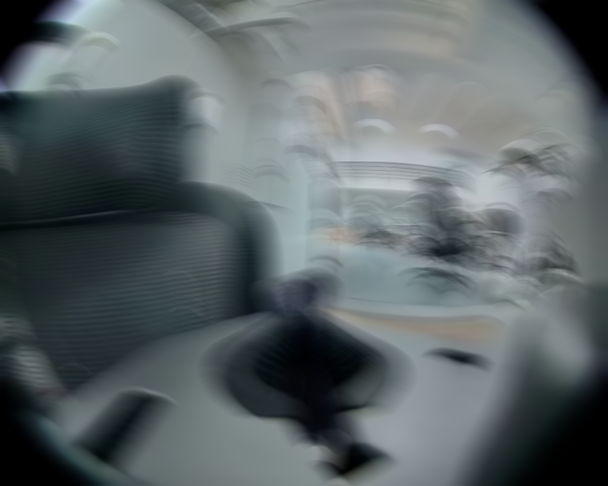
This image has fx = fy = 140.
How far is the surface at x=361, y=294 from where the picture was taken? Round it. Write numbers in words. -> one hundred twenty-nine centimetres
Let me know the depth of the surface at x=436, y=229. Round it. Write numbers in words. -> one hundred twenty-seven centimetres
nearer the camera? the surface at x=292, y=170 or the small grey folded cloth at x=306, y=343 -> the small grey folded cloth at x=306, y=343
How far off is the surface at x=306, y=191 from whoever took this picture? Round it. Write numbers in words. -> eighty-six centimetres
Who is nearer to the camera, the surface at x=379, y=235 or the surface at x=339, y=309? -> the surface at x=339, y=309
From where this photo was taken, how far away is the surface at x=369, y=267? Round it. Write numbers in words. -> two hundred twenty-one centimetres
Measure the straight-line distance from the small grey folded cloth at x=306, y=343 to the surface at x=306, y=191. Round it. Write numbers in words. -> eighty-five centimetres
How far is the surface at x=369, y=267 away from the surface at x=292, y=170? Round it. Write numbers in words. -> two hundred two centimetres
